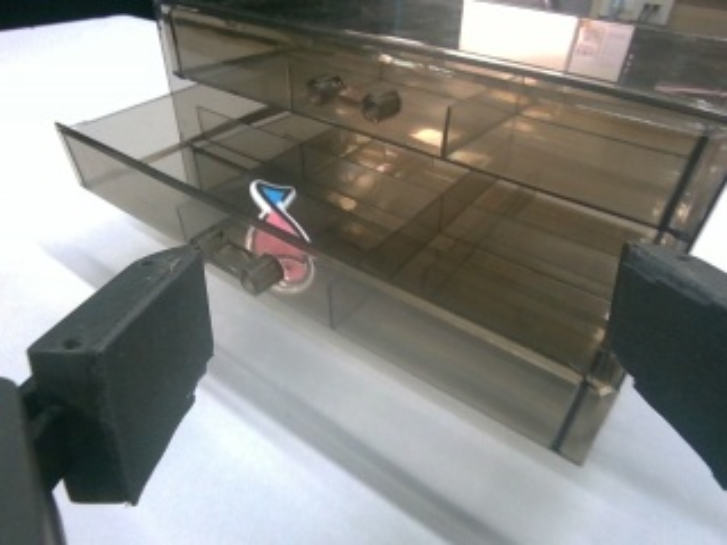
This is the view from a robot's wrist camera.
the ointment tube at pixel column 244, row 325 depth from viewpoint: Not in view
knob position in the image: column 244, row 266
